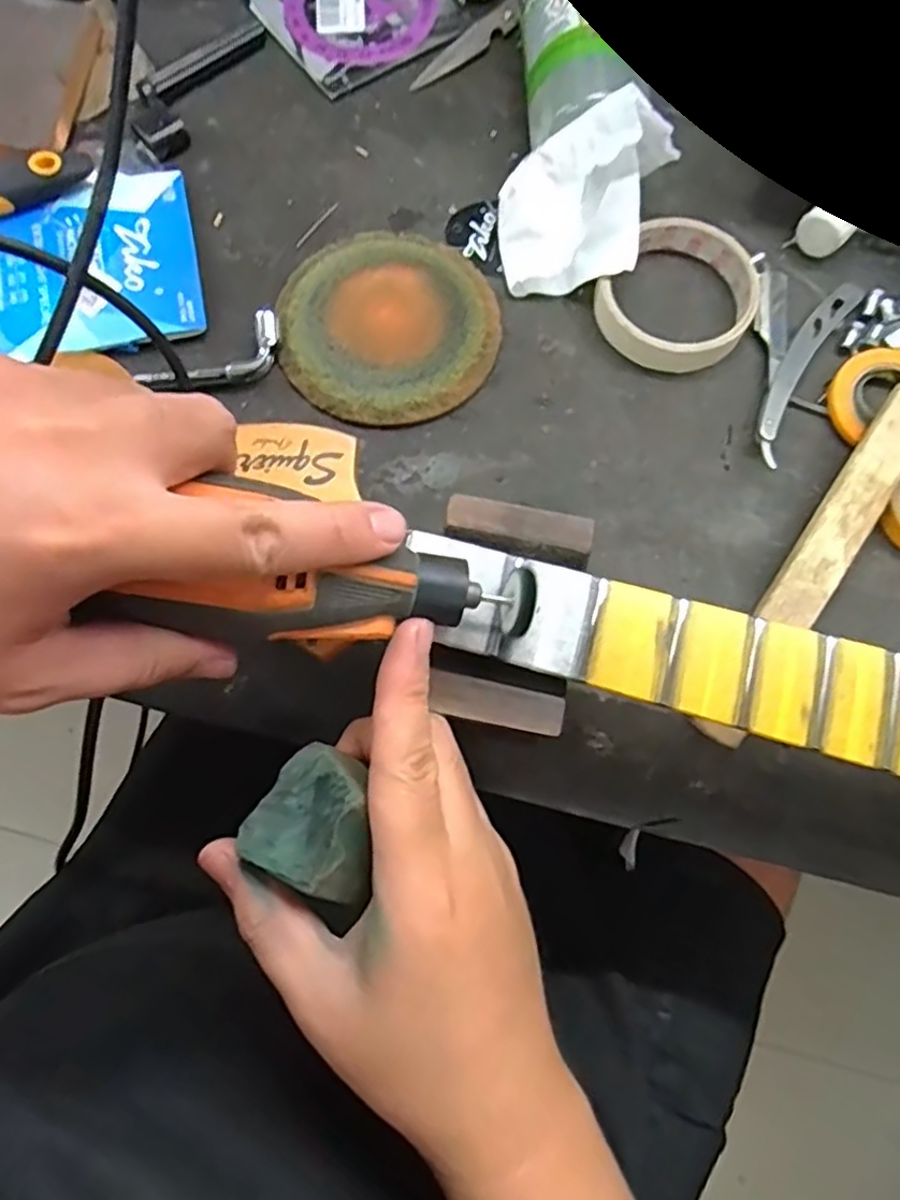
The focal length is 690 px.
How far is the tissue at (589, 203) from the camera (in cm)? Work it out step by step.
Edges: (613, 91), (613, 276)
Actual size: about 9.7 cm
Apparent size = 276 - 91 = 185 px
Depth = focal length * actual size / apparent size = 690 * 9.7 / 185 = 36.2 cm
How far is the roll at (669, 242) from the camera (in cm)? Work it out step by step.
Edges: (593, 294), (760, 294)
Actual size: about 9.1 cm
Apparent size = 760 - 593 = 167 px
Depth = focal length * actual size / apparent size = 690 * 9.1 / 167 = 37.6 cm
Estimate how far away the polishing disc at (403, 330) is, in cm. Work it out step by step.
Edges: (278, 330), (503, 330)
Actual size: about 12.2 cm
Apparent size = 503 - 278 = 225 px
Depth = focal length * actual size / apparent size = 690 * 12.2 / 225 = 37.4 cm
